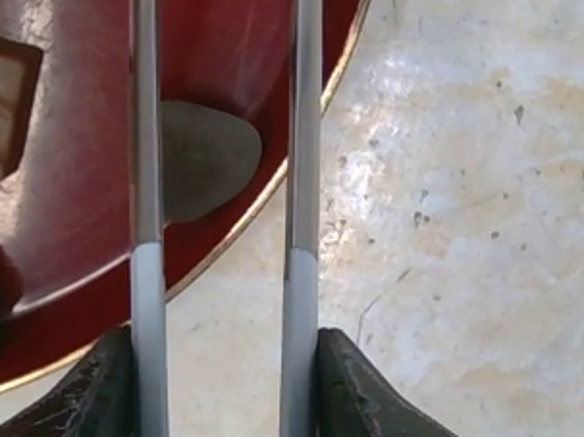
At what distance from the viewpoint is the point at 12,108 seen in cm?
20.9

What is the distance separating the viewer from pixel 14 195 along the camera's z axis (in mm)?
231

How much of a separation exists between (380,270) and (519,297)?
0.05 meters

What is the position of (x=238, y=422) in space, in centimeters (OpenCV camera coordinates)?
(-1.8, 6.5, 26.4)

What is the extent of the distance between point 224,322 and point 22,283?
61mm

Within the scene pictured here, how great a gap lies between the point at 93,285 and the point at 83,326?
0.57 inches

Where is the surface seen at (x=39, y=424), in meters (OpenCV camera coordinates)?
(-0.030, 0.024, 0.095)

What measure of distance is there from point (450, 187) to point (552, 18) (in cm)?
5.5

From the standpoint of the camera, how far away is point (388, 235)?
0.25 m

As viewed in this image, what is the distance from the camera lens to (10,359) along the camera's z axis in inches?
8.91

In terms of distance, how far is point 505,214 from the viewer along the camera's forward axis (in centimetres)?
25.5

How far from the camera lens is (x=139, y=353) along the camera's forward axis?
4.95 inches

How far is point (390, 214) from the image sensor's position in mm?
250

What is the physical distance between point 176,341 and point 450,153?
0.10 m

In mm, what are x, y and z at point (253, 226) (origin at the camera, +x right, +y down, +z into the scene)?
(-12, 2, 246)

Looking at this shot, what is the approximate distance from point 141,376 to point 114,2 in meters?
0.13

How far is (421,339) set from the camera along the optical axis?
0.864 ft

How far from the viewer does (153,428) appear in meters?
0.12
